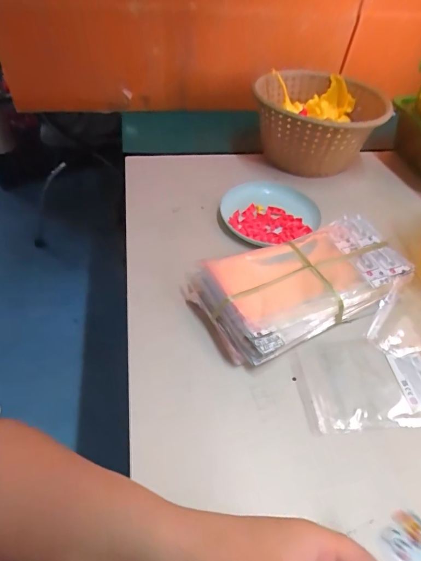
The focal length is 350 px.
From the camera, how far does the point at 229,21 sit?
67.1cm

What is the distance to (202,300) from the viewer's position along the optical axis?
1.323 ft

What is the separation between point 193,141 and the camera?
32.48 inches

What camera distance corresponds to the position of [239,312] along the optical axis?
368mm

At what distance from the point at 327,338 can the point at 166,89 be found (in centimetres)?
59.2

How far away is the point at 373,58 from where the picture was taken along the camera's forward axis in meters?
0.730

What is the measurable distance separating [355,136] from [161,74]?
1.195 ft

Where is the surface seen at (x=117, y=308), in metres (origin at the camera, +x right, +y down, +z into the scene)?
(-0.351, 0.107, 1.344)

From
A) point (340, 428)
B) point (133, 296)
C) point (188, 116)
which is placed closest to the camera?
point (340, 428)

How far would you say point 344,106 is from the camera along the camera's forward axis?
64.5 cm

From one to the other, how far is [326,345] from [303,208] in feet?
0.919

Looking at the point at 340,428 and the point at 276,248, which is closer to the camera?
the point at 340,428

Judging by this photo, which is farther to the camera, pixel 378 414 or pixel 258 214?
pixel 258 214

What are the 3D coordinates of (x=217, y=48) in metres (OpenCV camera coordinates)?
(0.014, -0.487, 0.744)

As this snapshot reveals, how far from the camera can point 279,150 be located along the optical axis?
0.602m

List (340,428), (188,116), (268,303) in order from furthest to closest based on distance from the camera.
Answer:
(188,116) → (268,303) → (340,428)

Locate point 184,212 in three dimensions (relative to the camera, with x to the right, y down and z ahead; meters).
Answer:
(-0.039, -0.101, 0.530)

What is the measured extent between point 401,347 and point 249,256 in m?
0.196

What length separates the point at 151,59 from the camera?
1.911 feet

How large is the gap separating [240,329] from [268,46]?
77.9cm

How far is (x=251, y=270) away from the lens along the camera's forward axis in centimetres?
40.6

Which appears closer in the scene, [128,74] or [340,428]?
[340,428]

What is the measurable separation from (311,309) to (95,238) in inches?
50.07
